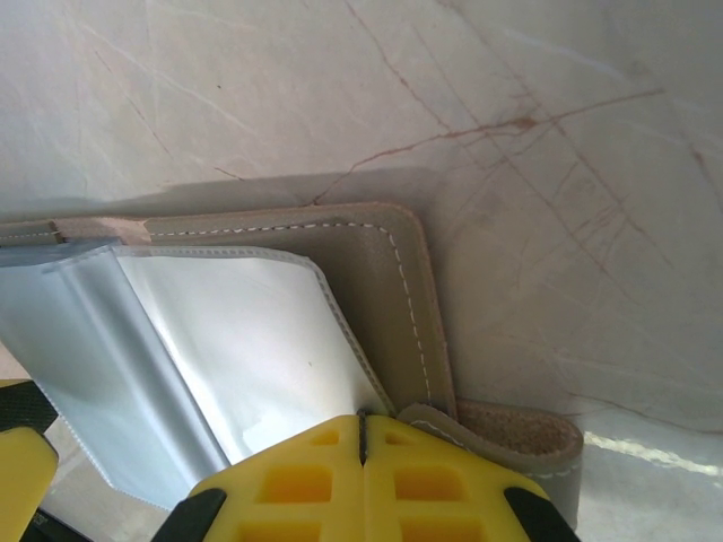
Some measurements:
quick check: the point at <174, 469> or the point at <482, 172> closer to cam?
The point at <482, 172>, it seems.
